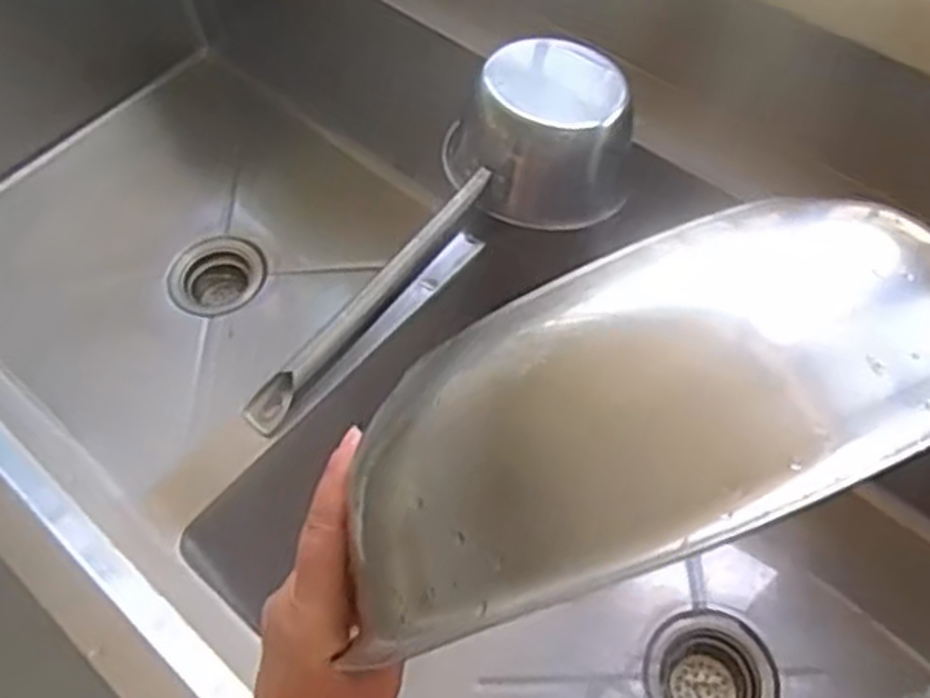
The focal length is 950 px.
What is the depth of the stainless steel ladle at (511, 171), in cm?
74.8
